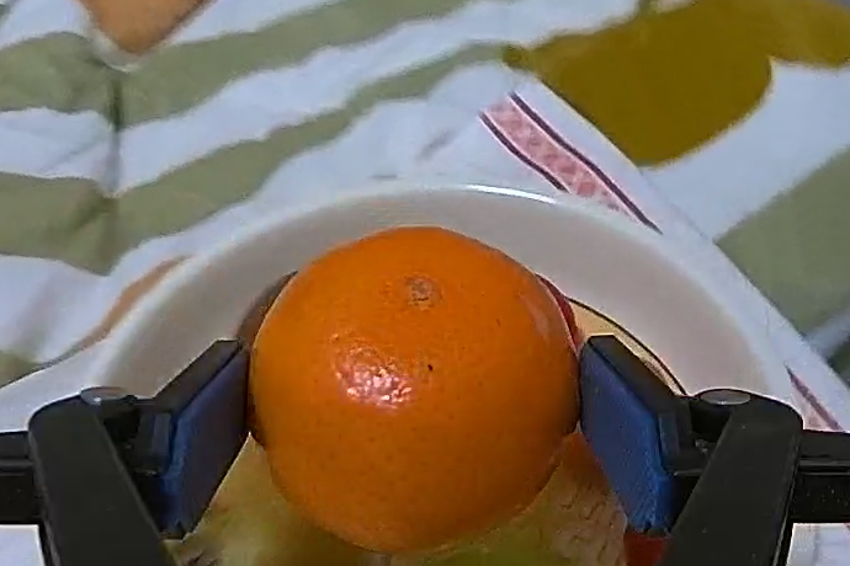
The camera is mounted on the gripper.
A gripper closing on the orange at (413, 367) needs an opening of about 2.0 in.
